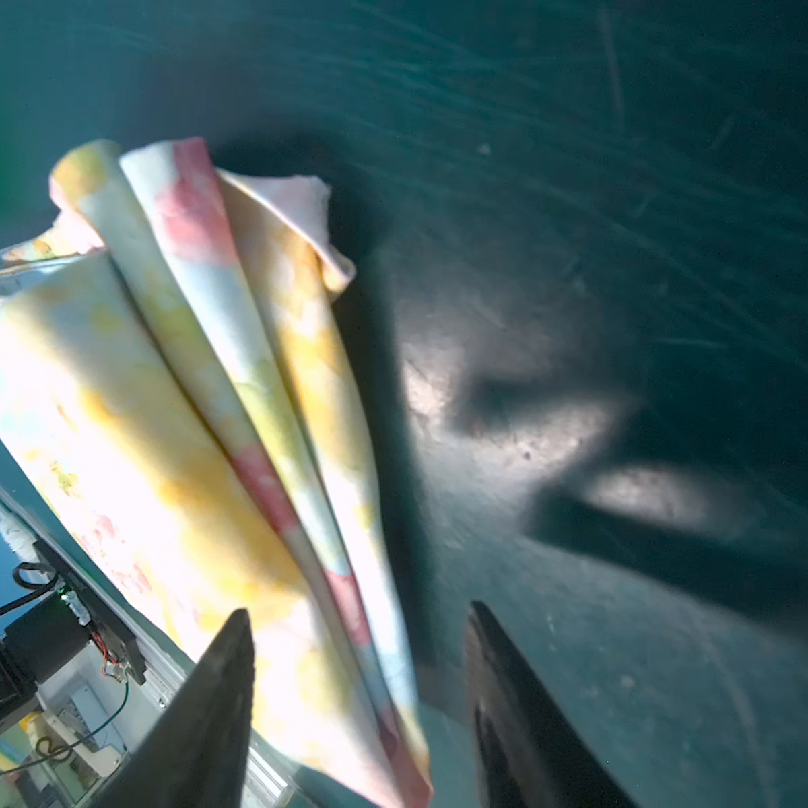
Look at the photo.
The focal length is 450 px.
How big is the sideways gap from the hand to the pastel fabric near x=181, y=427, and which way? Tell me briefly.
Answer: It's 3.5cm to the left.
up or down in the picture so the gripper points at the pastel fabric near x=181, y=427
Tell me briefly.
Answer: Direction: up.
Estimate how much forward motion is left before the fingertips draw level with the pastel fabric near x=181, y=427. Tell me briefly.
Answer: About 2.1cm.
